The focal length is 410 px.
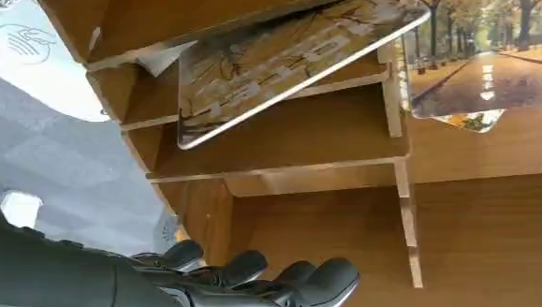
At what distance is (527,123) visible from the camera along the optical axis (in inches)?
6.50

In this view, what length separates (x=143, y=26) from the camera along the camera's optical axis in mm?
131

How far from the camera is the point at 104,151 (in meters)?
1.944

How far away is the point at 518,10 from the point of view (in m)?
0.138

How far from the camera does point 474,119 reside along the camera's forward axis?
0.533 ft

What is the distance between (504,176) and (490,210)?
18 mm

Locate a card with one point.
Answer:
(288, 58)

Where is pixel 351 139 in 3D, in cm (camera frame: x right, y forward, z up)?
(2.5, 13.4, 0.4)

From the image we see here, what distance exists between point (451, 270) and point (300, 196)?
78mm

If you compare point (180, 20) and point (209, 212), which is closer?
point (180, 20)

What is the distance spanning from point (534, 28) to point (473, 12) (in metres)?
0.020

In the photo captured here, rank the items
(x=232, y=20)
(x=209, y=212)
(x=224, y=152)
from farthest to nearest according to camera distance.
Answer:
(x=209, y=212) > (x=224, y=152) > (x=232, y=20)

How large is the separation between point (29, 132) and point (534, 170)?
2054mm

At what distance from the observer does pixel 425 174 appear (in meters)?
0.193

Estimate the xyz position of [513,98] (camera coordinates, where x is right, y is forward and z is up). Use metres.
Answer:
(0.085, 0.151, 0.019)

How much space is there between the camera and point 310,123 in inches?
5.70

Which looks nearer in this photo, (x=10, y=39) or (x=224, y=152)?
(x=224, y=152)

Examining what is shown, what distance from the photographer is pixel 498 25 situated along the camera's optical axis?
0.462 ft
